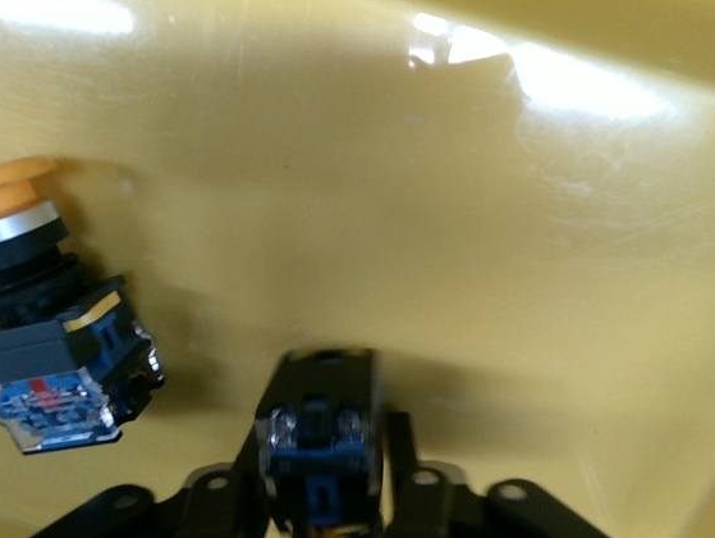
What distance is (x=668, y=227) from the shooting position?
0.127 metres

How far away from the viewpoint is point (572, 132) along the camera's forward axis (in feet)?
0.401

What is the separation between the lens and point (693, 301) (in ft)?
0.435

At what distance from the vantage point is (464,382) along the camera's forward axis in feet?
0.493

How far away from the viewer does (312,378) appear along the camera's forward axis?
134 mm

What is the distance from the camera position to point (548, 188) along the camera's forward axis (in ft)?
0.419

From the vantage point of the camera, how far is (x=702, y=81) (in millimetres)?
113

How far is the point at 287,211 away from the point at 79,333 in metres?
0.064

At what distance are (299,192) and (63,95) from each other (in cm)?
7.2

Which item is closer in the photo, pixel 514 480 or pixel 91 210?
pixel 514 480

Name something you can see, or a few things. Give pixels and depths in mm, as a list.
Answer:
- yellow button (321, 424): 121 mm
- tray floor (466, 208): 132 mm

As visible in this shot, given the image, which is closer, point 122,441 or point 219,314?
point 219,314

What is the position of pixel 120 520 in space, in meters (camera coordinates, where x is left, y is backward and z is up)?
(0.049, -0.104, -0.052)

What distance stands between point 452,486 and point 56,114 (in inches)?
5.72

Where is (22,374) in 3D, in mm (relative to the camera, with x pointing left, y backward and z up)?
(90, -135, -28)

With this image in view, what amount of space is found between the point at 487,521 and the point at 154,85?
0.447 ft

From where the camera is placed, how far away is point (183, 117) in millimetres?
135

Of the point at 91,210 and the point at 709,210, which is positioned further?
the point at 91,210
